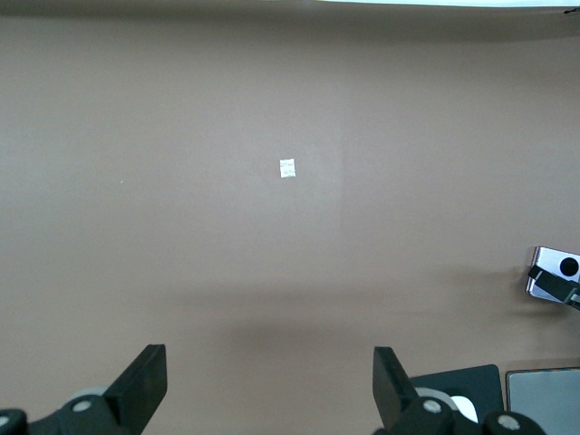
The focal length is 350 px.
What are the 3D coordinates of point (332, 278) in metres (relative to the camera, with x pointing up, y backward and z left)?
(-0.097, -0.595, -0.066)

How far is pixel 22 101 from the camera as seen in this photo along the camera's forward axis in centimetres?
58.7

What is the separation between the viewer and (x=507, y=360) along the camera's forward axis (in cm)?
59.8

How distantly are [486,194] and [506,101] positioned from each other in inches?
6.35

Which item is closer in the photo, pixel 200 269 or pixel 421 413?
pixel 421 413

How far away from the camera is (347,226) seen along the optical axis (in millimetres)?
594

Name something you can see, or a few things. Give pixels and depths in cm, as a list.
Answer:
- small white tag (287, 169): 59.1 cm

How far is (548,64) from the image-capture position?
588 mm

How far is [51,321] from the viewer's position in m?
0.594

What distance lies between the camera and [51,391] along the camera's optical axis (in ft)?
1.956

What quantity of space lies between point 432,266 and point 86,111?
642 millimetres

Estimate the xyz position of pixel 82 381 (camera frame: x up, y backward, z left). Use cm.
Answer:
(-27.5, -59.6, 36.0)

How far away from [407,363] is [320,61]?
0.534 m

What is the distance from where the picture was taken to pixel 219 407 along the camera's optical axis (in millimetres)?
598

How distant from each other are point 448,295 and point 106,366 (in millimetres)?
596

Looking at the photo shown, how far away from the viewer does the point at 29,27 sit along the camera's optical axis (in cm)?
58.4

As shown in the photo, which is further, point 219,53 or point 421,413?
point 219,53

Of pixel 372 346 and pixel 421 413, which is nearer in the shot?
pixel 421 413
